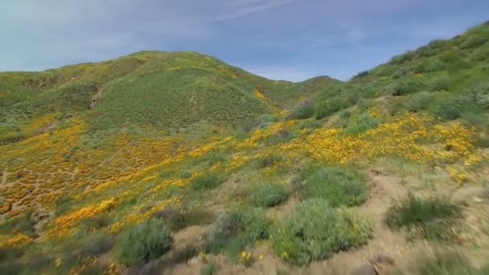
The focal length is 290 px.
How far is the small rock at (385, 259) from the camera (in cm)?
383.8
